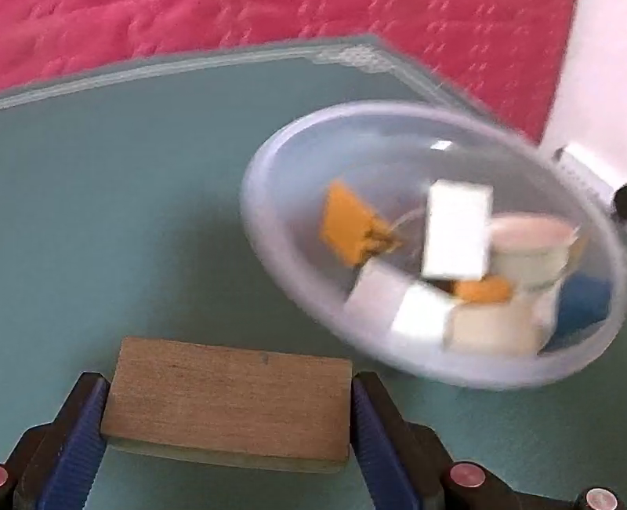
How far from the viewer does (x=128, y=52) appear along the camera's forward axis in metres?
0.441

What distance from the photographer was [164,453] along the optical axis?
4.11 inches

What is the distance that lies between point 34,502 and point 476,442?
0.588ft

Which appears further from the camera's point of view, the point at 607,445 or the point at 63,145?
the point at 63,145

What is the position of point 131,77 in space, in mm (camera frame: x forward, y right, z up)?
(410, -167, 169)

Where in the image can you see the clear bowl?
(418, 141)

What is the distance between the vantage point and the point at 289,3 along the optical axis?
0.497m

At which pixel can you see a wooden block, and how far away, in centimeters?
(227, 413), 10.7 centimeters

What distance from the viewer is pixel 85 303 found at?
0.723ft

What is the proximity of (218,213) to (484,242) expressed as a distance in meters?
0.152

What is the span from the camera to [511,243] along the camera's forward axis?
0.752ft

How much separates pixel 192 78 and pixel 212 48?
0.092 metres

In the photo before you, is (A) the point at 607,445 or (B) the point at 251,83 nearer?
(A) the point at 607,445

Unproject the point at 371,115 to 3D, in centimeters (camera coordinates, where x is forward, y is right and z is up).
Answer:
(32.4, 4.2, 9.5)

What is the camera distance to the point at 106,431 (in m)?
0.100

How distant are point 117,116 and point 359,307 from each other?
0.272 metres

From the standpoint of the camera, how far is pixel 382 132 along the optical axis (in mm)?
329

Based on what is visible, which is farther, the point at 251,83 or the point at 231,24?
the point at 231,24

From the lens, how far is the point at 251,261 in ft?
0.838
